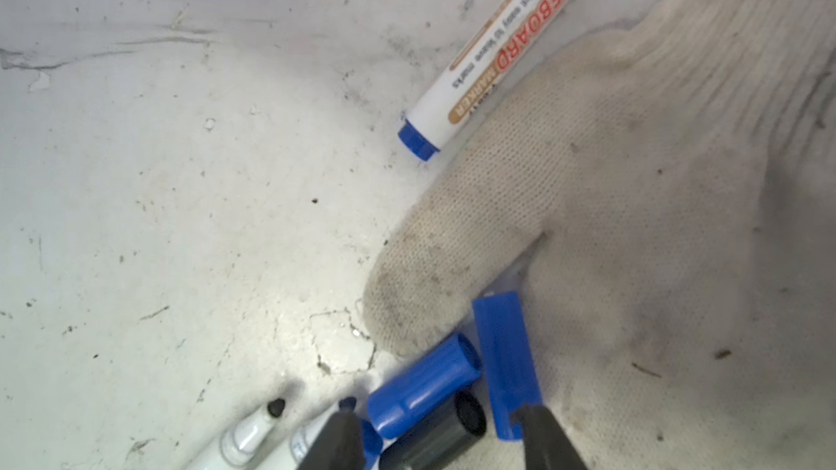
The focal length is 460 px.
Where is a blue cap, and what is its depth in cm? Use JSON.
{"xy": [449, 366], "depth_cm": 13.1}
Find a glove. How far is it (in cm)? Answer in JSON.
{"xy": [700, 163], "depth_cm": 11.9}
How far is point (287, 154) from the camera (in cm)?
15.3
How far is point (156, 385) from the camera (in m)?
0.165
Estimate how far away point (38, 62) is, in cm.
17.6
